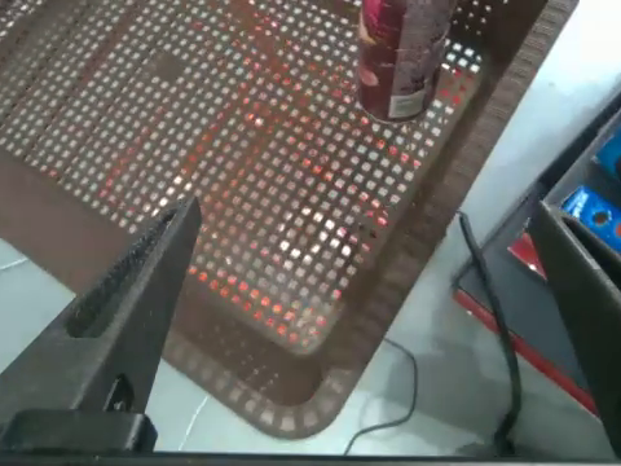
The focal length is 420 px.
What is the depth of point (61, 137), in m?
0.364
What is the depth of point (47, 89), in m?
0.375
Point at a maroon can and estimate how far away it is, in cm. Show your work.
Location: (404, 84)
Edge pixels: (360, 60), (441, 60)
Size in the image = 441 − 360 = 81 px
True size ≈ 5.3 cm
Depth = focal length × true size / size in the image = 420 × 5.3 / 81 = 27.5 cm
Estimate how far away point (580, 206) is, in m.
0.479
